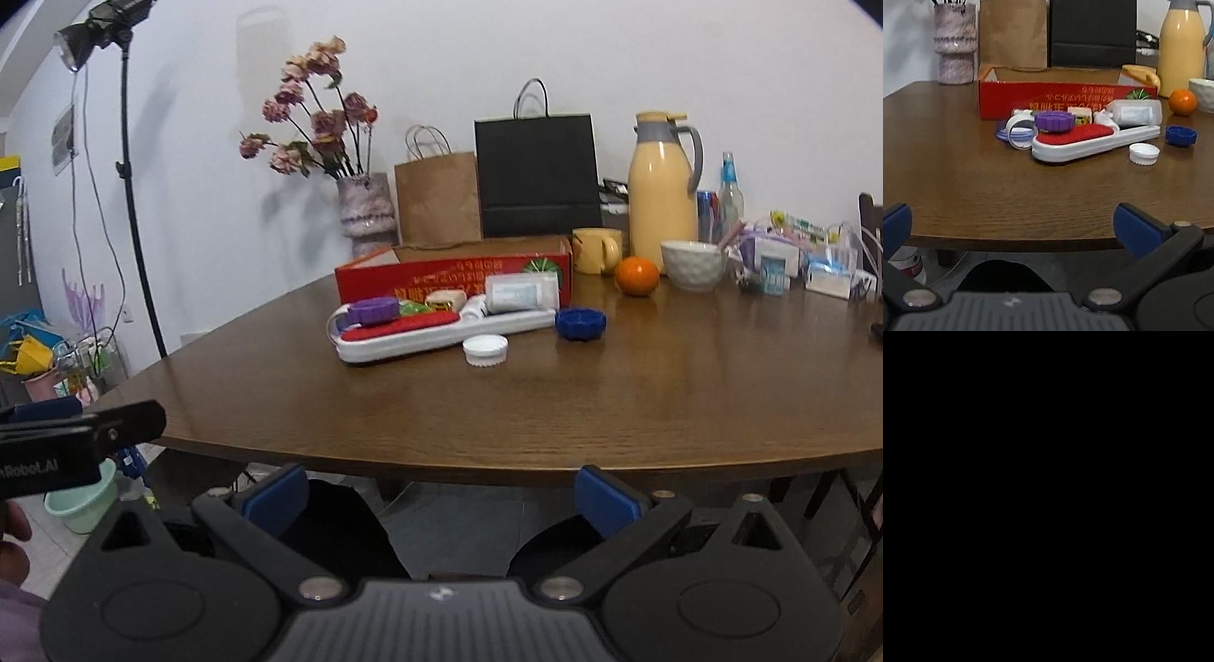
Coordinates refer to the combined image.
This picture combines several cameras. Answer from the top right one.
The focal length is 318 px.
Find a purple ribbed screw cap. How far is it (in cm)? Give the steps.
Position in the image: (1055, 122)
Endpoints: (1034, 122), (1074, 122)
Apparent size = 1074 - 1034 = 40 px
Actual size: about 5.2 cm
Depth = focal length * actual size / apparent size = 318 * 5.2 / 40 = 41.3 cm
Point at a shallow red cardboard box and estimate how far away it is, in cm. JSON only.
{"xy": [1057, 94], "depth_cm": 55.3}
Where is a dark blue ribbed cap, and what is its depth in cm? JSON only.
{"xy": [1180, 136], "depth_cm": 44.1}
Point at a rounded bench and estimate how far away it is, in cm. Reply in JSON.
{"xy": [939, 176], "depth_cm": 36.1}
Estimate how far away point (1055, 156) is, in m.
0.380
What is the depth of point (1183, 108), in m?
0.607
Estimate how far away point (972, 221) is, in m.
0.277
